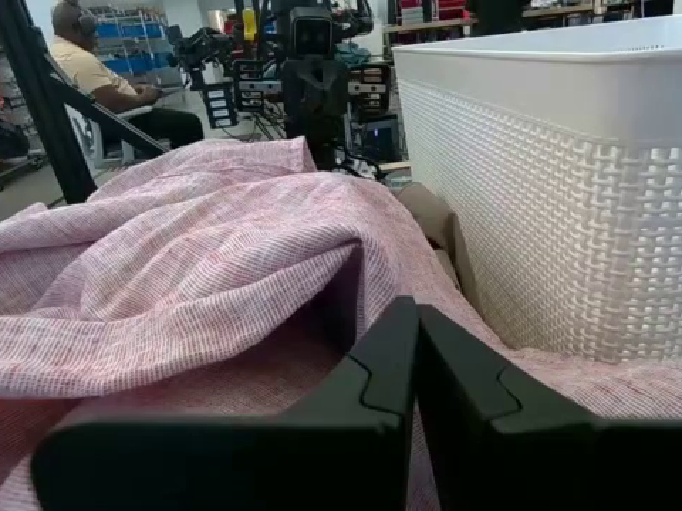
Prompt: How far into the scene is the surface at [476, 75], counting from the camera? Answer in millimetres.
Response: 208 mm.

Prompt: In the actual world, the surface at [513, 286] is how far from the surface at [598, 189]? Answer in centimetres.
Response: 9.4 cm or so.

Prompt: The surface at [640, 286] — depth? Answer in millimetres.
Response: The surface at [640, 286] sits about 148 mm away.

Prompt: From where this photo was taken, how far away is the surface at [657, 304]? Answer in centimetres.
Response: Its depth is about 15.1 cm.

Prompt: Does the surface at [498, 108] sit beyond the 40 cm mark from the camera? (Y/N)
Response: N.

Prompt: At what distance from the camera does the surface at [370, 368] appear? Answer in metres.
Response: It's 0.071 m away.

